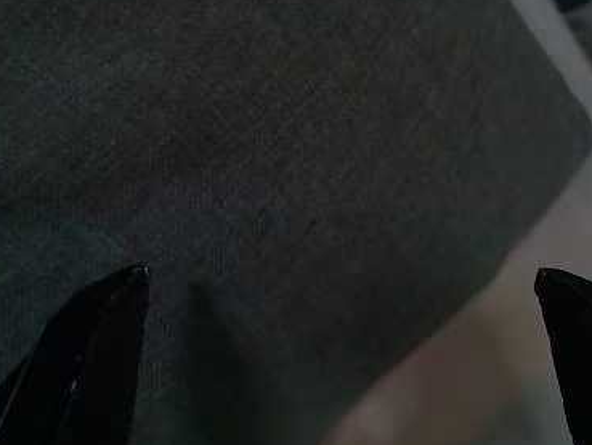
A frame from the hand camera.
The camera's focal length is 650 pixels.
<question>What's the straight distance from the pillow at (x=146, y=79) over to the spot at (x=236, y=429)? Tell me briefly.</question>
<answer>About 9.2 centimetres, straight-line.</answer>
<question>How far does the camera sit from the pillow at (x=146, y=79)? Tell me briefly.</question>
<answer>It's about 12.6 centimetres away.</answer>
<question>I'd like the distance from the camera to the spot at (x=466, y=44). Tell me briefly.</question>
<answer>Looks like 16.8 centimetres.</answer>
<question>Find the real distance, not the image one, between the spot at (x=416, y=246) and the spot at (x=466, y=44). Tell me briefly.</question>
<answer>Looks like 5.5 centimetres.</answer>
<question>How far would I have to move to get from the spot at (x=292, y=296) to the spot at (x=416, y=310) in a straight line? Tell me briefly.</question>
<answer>Around 4.4 centimetres.</answer>
